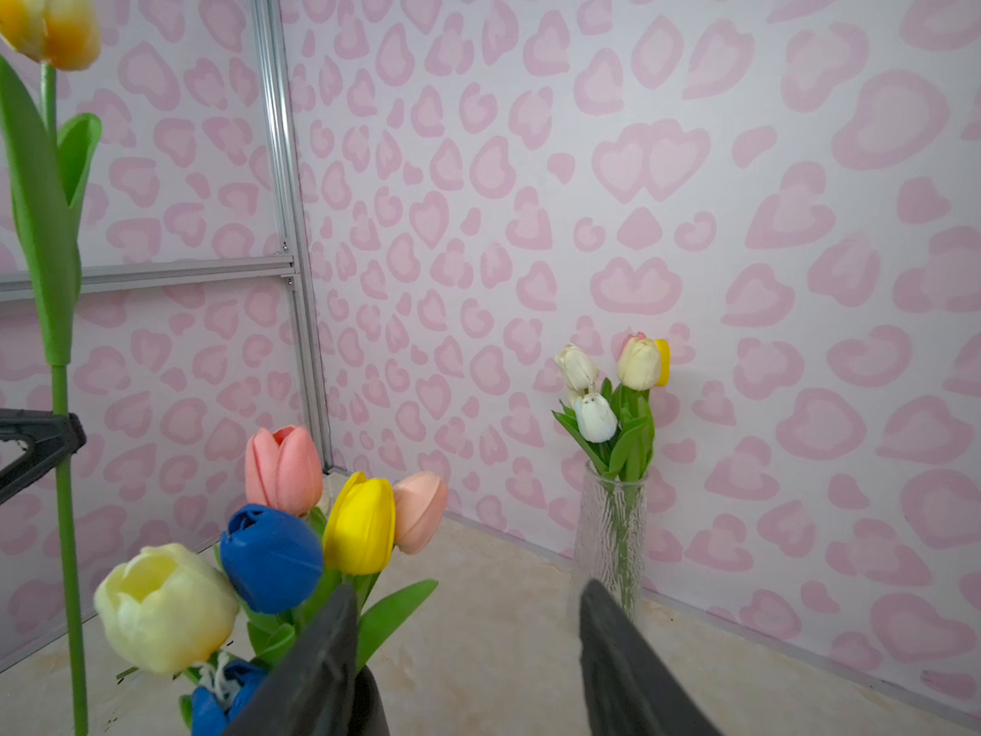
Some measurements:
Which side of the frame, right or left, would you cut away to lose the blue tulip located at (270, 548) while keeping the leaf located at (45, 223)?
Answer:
right
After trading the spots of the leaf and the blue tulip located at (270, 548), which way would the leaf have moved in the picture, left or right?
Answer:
right
